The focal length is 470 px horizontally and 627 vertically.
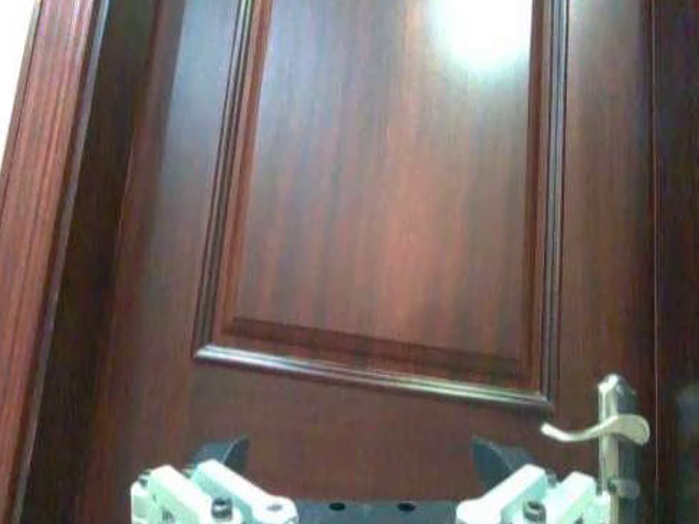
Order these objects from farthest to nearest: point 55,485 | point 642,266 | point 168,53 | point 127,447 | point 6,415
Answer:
point 168,53
point 642,266
point 127,447
point 55,485
point 6,415

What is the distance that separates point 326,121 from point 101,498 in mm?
445

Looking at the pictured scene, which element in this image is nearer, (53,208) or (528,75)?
(53,208)

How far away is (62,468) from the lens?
0.491 m

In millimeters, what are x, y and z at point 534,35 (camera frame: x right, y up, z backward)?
(251, 230, -645)

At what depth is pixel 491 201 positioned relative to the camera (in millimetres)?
602

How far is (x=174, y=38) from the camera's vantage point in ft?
2.077

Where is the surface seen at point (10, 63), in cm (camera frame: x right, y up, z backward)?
(-40.4, 17.7, -54.9)

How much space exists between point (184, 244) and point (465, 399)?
377 mm

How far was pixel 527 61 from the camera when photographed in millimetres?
638

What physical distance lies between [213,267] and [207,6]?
27.6 centimetres

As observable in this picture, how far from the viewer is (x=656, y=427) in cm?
54.3

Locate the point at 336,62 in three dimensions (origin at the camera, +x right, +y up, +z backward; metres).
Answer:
(-0.017, 0.201, -0.634)

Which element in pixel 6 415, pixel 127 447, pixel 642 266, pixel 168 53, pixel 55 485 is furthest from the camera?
pixel 168 53

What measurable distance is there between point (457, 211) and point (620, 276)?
21.1 centimetres

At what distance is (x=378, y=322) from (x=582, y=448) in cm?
26.4

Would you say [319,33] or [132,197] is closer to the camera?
[132,197]

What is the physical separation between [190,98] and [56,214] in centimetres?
20.9

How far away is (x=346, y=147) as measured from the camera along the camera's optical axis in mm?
613

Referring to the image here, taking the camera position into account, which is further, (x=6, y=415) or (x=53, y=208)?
(x=53, y=208)

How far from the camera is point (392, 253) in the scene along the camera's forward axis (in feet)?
1.931

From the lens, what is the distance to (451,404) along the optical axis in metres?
0.554

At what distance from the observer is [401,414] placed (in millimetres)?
552
